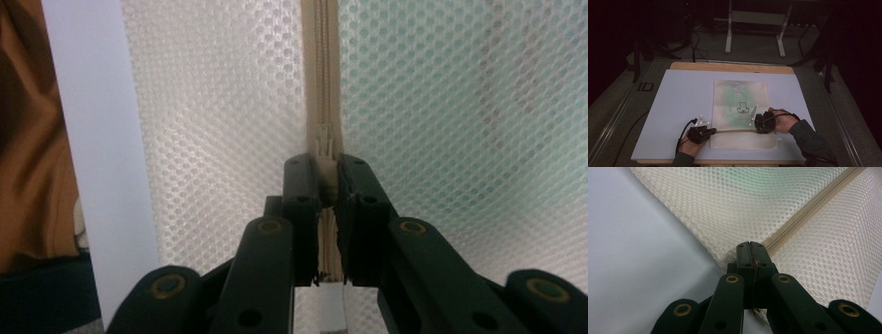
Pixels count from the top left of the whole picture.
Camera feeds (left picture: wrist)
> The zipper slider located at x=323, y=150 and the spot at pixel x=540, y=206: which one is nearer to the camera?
The zipper slider located at x=323, y=150 is nearer the lens.
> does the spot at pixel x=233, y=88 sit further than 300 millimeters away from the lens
no
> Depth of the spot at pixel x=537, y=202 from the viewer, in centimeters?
Roughly 13.5 centimeters from the viewpoint.
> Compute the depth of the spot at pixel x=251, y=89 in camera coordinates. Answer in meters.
I'd say 0.129 meters.
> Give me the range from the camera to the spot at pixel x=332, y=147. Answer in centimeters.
The spot at pixel x=332, y=147 sits about 10.9 centimeters away.
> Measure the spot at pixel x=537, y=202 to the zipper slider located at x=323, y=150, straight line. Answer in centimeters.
~10.5 centimeters
